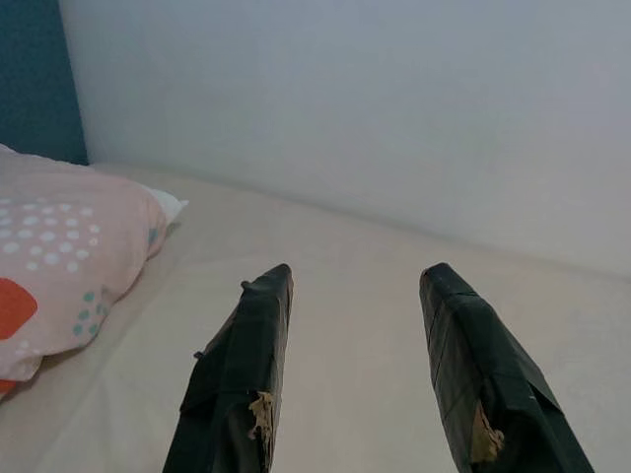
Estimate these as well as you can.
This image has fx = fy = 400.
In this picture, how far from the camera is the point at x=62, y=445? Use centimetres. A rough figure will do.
40cm.
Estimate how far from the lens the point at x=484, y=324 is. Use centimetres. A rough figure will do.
7cm.
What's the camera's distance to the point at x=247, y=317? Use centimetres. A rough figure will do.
7cm.
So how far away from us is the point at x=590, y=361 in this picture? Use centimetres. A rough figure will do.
58cm.
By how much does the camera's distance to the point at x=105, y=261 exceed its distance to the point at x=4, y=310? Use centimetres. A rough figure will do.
11cm.
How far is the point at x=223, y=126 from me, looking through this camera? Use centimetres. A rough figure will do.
82cm.
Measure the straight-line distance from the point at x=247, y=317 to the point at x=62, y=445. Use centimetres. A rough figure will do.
45cm.
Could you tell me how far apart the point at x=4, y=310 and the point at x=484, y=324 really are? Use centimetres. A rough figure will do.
48cm.
